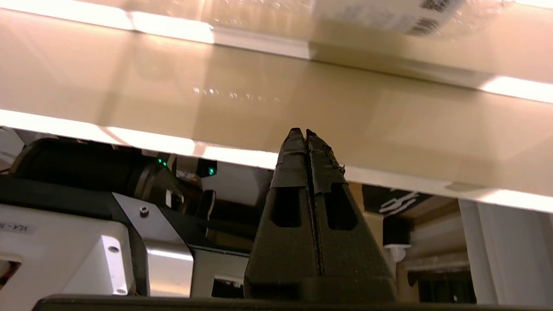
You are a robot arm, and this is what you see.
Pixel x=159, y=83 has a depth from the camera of 18 cm.
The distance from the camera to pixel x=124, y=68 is 18 cm.
